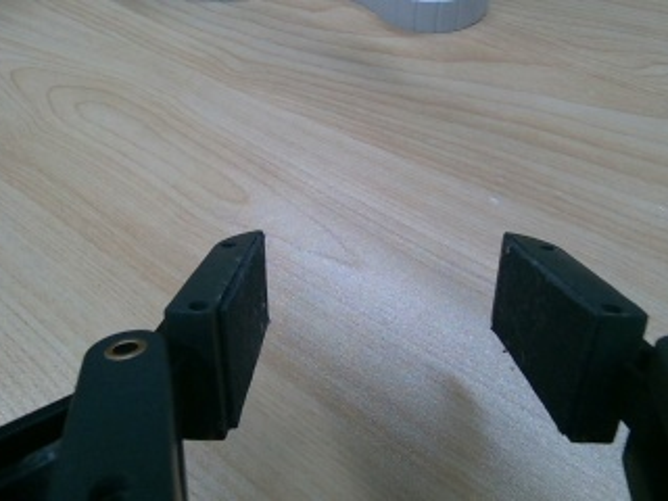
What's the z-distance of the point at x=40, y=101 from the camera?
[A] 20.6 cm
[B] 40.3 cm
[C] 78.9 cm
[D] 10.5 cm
[A] 20.6 cm
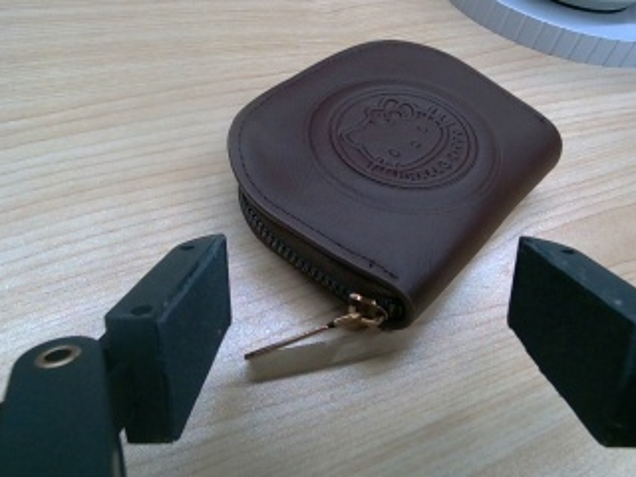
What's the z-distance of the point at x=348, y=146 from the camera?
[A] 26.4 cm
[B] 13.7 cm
[B] 13.7 cm
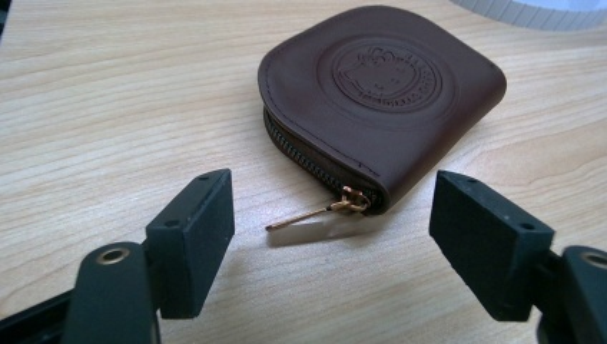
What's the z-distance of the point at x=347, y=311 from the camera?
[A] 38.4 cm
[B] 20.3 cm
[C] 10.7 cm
[C] 10.7 cm
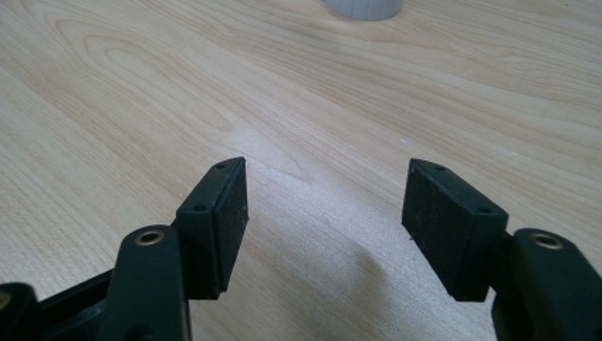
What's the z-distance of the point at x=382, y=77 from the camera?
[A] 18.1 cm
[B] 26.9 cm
[A] 18.1 cm
